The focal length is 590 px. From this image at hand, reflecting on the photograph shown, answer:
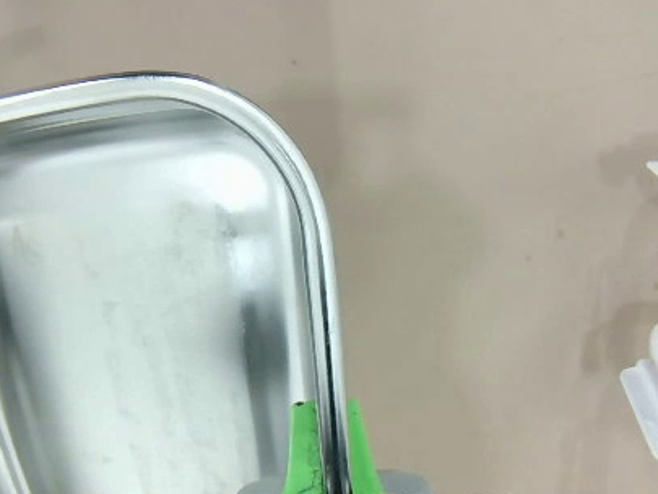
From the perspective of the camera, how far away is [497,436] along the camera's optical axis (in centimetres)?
37.6

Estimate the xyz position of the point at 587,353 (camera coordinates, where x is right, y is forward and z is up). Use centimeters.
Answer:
(17.4, 36.7, -6.8)

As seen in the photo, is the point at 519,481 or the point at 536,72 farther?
the point at 519,481

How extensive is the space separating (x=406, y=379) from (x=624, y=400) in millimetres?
160

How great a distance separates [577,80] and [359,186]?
0.156 metres

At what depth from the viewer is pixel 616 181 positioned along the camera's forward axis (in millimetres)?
352

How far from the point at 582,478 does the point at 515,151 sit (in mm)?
237

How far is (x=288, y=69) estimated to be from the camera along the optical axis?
1.140 feet

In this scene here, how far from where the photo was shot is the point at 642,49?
0.340 metres

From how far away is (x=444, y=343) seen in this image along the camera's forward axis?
368 mm

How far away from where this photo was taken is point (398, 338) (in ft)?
1.208

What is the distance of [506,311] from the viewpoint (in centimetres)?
36.5

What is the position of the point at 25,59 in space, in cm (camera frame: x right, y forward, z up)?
(-20.1, 34.8, 13.0)

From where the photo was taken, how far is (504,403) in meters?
0.373

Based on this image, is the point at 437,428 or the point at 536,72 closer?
the point at 536,72

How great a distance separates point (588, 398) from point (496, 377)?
72 mm

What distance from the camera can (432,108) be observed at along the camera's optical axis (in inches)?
13.74

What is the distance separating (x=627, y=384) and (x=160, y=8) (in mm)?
355

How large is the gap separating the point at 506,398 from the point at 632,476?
0.130 m

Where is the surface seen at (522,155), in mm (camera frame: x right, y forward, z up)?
(119, 352, 58)
